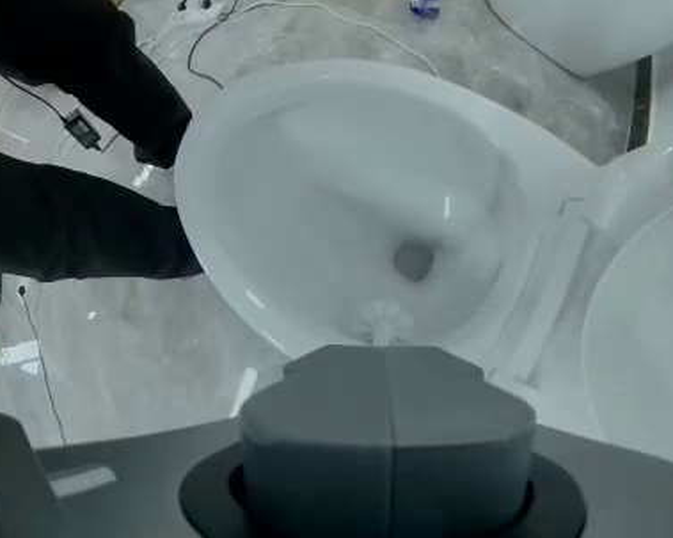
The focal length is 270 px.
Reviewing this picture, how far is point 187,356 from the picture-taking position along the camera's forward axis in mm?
746

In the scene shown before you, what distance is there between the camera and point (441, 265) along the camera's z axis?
458 millimetres

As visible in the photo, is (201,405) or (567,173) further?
(201,405)

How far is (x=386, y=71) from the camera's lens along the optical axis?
0.836 ft

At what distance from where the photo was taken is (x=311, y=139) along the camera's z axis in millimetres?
339

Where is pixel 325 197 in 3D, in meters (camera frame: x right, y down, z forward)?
(-0.017, -0.107, 0.399)

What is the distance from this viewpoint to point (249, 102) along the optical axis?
28.4 centimetres

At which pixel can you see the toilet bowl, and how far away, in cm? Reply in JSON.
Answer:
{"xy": [299, 183], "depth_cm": 37.4}

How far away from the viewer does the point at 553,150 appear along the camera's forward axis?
9.24 inches

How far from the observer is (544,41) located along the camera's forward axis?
528mm

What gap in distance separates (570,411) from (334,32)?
3.280 feet

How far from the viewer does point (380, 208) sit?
1.407ft

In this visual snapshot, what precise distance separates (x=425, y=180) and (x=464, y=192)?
0.06 m

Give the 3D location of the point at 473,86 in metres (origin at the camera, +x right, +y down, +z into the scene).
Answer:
(0.371, -0.533, 0.616)

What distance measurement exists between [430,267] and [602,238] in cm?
31.6

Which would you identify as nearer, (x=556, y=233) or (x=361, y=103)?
(x=556, y=233)

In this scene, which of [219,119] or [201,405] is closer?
[219,119]

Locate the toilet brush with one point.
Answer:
(380, 318)

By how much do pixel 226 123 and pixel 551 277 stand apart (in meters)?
0.39
